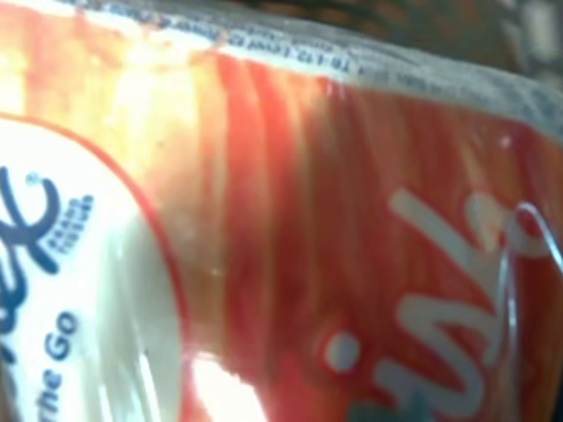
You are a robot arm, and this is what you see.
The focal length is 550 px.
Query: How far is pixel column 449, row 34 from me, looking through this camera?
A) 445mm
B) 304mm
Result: B
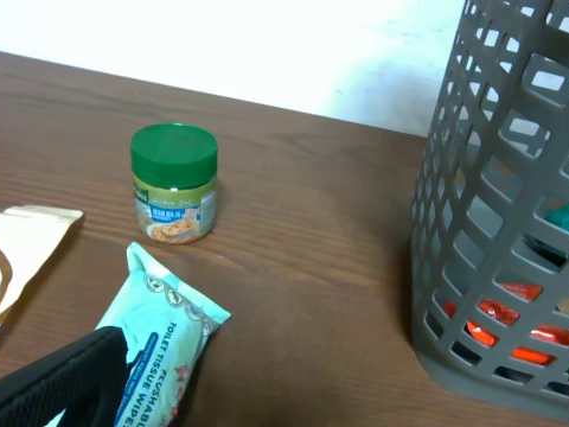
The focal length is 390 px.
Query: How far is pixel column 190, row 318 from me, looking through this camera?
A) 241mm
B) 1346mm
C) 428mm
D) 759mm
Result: A
